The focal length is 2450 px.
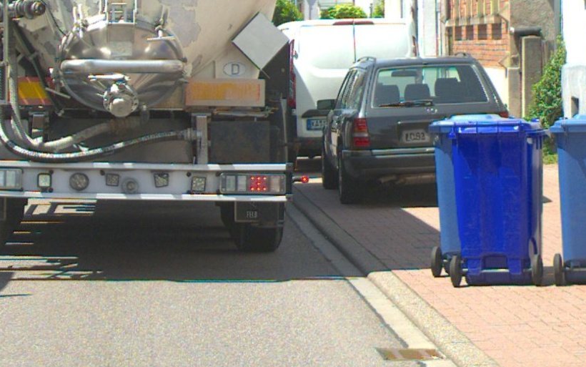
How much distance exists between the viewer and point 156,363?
12.3 m

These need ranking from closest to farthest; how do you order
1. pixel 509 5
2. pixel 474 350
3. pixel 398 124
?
pixel 474 350, pixel 398 124, pixel 509 5

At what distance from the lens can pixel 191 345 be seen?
1280cm

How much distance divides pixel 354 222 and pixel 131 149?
19.4 feet

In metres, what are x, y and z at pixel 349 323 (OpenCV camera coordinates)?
(0.32, 0.79, 14.00)

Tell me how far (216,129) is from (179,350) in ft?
14.4

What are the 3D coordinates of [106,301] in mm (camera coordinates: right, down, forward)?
(-1149, 721, 15099)

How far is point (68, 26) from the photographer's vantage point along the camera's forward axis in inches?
642

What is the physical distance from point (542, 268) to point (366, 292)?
44.3 inches

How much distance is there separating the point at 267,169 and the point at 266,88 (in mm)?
842

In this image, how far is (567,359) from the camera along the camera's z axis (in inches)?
471

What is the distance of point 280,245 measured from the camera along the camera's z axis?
18.5m

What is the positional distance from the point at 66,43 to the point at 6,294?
6.22 feet

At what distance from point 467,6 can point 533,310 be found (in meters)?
33.0

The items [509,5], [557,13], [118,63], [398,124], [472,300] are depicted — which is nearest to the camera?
[472,300]

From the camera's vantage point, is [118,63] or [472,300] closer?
[472,300]

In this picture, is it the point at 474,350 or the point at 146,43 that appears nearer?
the point at 474,350

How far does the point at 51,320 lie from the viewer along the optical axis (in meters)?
14.0

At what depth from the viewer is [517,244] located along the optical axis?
15.6m

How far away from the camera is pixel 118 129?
16441mm

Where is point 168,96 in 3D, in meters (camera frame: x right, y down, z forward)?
(-0.84, -0.58, 16.44)

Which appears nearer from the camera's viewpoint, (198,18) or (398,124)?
(198,18)

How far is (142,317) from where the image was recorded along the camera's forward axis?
14.2 meters
